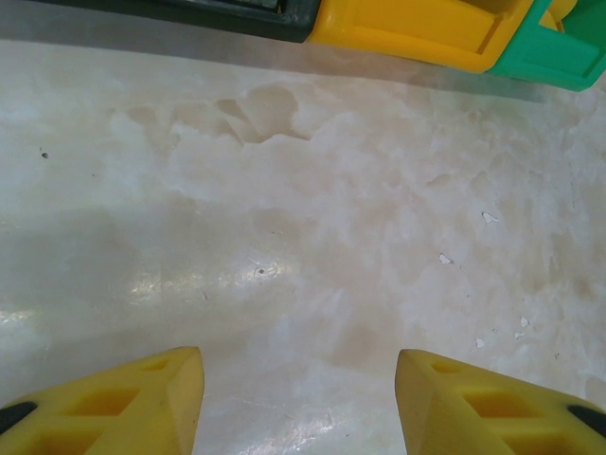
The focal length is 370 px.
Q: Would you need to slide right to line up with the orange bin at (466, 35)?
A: Yes.
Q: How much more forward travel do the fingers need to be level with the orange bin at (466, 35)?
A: About 14.3 cm.
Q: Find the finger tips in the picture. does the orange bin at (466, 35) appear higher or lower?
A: Higher.
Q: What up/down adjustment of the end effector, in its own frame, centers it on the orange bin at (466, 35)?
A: 7.9 cm up.
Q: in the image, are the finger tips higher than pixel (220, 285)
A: No.
